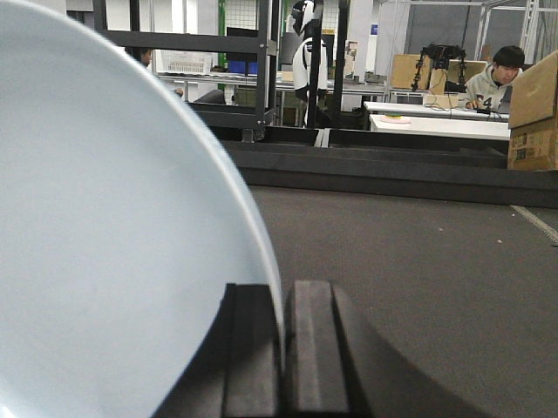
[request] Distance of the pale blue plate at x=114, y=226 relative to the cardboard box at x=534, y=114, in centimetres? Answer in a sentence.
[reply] The estimated distance from the pale blue plate at x=114, y=226 to the cardboard box at x=534, y=114 is 109.7 centimeters.
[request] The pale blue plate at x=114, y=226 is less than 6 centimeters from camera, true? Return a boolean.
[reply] false
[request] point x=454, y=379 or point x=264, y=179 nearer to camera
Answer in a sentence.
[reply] Checking point x=454, y=379 against point x=264, y=179, the one with less depth is point x=454, y=379.
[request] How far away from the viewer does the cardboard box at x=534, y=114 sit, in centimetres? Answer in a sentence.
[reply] The image puts the cardboard box at x=534, y=114 at a depth of 101.2 centimeters.
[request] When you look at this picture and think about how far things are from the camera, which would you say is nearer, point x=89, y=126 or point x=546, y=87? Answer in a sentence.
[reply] Of the two, point x=89, y=126 and point x=546, y=87, the one nearest the camera is point x=89, y=126.
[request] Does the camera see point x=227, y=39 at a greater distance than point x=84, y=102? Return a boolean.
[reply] true
